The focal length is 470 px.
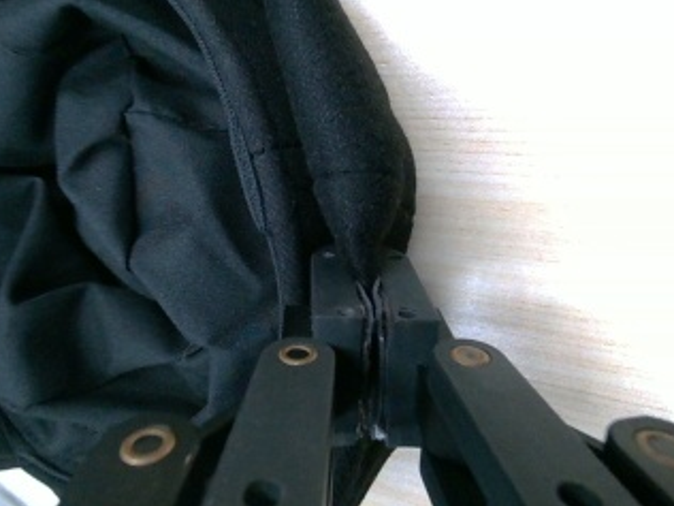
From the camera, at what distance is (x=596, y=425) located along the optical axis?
135 millimetres

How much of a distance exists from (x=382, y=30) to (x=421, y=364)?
0.102 meters

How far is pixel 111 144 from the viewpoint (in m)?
0.158

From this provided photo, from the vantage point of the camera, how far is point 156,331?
0.555 feet

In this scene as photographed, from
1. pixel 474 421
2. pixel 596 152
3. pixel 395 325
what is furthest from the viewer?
pixel 596 152

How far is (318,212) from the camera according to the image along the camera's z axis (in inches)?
4.46

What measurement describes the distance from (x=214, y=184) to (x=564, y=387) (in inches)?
4.69

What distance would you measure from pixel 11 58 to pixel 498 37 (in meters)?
0.150

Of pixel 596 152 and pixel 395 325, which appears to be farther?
pixel 596 152

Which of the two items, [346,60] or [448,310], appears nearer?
[346,60]

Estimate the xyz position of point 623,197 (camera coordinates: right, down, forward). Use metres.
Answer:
(0.073, -0.014, 0.122)

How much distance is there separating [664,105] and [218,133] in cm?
12.1

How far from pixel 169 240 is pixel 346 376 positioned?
0.294ft

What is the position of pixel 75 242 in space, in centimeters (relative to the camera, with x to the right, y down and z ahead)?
(-10.2, -0.4, 17.5)

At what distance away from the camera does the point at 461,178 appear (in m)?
0.137

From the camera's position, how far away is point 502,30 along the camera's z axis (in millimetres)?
126

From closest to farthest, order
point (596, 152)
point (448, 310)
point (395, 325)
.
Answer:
point (395, 325)
point (596, 152)
point (448, 310)

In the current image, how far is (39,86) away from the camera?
0.514 feet

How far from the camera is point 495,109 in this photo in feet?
0.426

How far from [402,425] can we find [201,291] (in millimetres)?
84

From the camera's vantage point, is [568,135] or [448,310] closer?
[568,135]

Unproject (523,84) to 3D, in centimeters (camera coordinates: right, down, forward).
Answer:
(5.0, -4.5, 12.6)

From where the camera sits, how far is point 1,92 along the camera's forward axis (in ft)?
0.500
